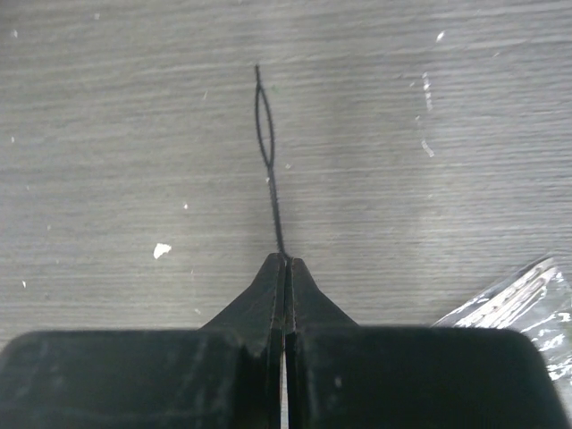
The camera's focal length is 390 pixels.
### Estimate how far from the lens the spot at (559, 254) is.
18.1 centimeters

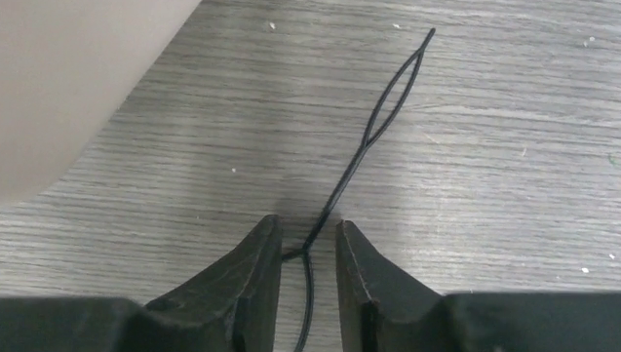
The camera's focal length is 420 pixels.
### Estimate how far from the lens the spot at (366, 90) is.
15.2 centimeters

